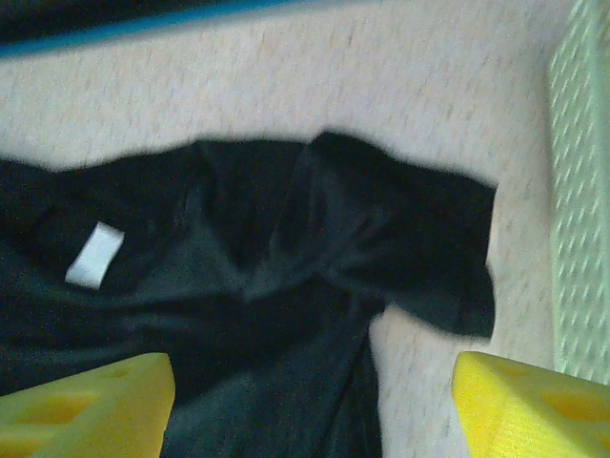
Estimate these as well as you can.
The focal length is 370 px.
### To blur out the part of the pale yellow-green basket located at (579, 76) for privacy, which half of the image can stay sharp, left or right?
Left.

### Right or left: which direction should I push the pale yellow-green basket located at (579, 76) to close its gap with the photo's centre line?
Left.

